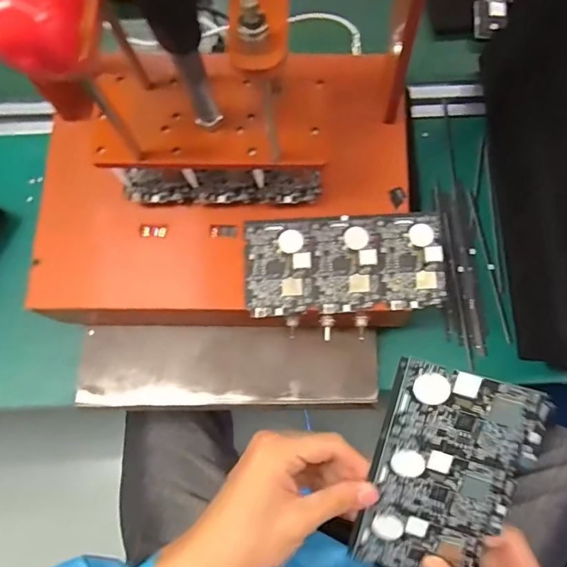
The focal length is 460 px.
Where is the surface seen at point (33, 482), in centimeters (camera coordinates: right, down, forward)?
(-88.7, 71.2, 168.2)

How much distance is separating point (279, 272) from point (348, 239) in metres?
0.065

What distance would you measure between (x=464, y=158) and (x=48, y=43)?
45.6 cm

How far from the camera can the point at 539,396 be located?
0.232 metres

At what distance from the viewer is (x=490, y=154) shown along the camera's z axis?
502 millimetres

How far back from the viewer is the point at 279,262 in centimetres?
39.2

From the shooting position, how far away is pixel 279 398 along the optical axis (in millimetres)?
424

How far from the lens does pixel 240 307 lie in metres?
0.386

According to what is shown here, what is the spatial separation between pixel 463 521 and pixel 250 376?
223mm

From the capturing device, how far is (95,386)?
0.440 metres

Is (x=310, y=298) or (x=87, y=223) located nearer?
(x=310, y=298)

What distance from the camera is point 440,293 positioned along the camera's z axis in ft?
1.222

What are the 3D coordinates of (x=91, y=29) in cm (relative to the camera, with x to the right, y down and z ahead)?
(-9.9, -13.2, 26.2)

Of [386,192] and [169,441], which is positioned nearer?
[386,192]

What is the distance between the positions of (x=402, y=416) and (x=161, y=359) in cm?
25.8

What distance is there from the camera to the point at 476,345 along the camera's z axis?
0.433m

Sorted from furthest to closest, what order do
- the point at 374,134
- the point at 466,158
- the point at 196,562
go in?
1. the point at 466,158
2. the point at 374,134
3. the point at 196,562

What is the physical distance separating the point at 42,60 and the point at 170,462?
0.496 metres

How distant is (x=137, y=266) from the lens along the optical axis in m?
0.409

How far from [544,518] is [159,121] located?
0.589m

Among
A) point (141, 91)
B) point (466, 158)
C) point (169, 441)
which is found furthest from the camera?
point (169, 441)

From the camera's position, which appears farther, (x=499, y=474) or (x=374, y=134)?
(x=374, y=134)

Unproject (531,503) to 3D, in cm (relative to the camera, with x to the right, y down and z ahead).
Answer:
(30.0, 26.6, 51.5)
